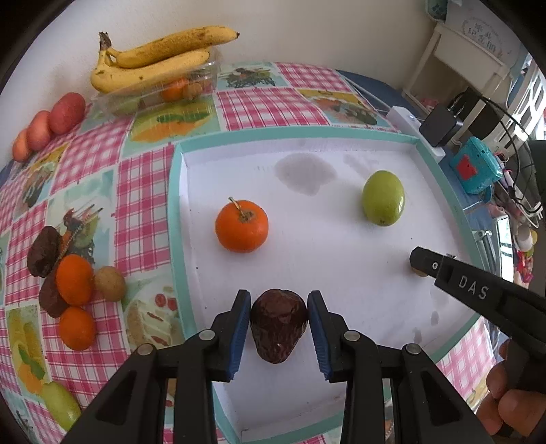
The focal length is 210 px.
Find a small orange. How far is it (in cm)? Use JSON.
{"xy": [241, 227], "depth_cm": 12.5}
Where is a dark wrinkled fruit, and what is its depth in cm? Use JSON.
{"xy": [279, 312], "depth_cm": 10.3}
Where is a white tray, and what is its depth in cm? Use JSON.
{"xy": [321, 244], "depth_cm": 15.9}
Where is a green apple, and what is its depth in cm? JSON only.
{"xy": [384, 198], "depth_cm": 14.8}
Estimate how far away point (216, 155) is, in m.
0.170
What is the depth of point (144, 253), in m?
0.140
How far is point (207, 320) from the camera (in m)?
0.127
